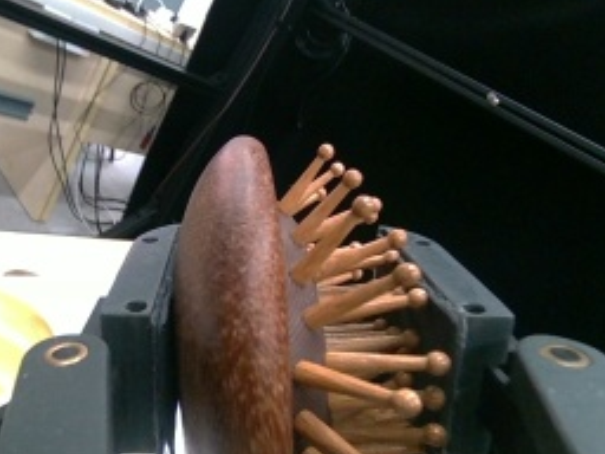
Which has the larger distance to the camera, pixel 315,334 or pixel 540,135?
Pixel 540,135

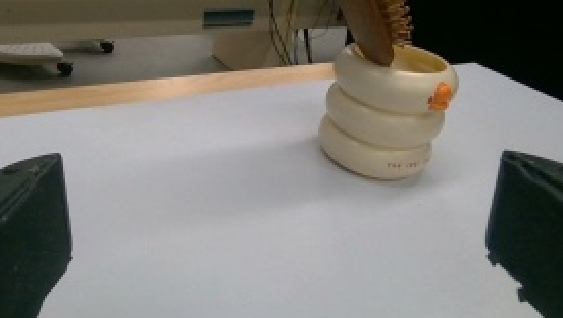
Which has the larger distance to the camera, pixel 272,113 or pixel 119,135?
Pixel 272,113

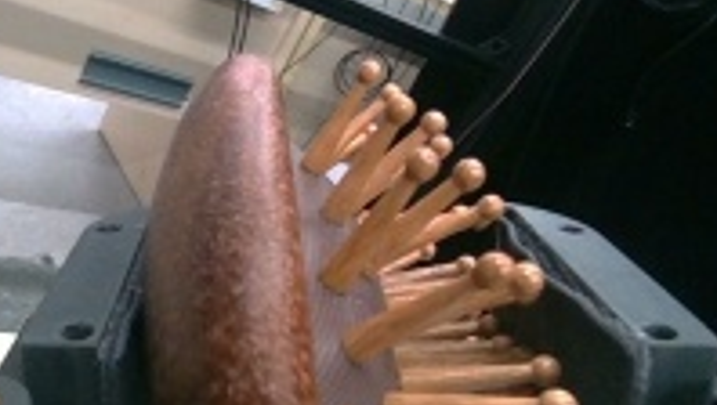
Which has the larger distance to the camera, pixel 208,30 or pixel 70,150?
Pixel 70,150

